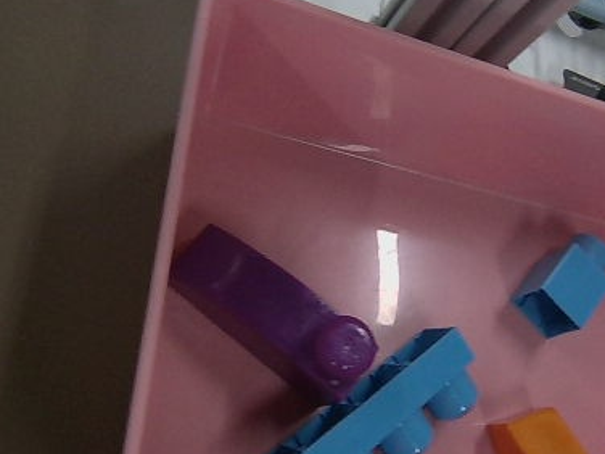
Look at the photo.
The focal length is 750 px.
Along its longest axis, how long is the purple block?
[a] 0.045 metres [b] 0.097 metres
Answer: [b]
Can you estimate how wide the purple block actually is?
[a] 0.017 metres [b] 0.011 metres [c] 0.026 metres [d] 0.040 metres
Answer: [d]
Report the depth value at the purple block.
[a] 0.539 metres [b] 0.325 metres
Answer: [b]
